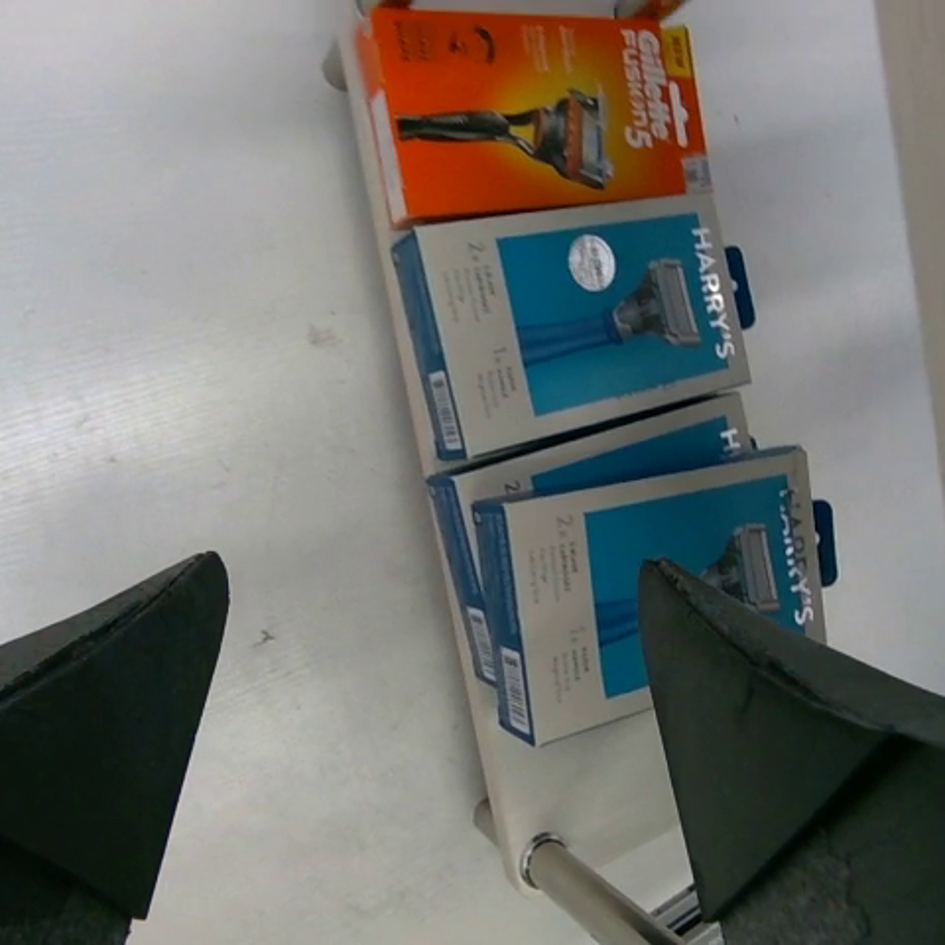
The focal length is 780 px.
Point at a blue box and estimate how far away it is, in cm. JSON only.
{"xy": [690, 438], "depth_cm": 42.9}
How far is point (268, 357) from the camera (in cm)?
43.1
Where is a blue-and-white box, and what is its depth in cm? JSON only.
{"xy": [558, 323], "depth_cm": 39.3}
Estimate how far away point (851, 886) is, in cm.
7.0
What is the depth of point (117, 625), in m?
0.104
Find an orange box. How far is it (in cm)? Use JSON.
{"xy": [506, 113], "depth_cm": 39.2}
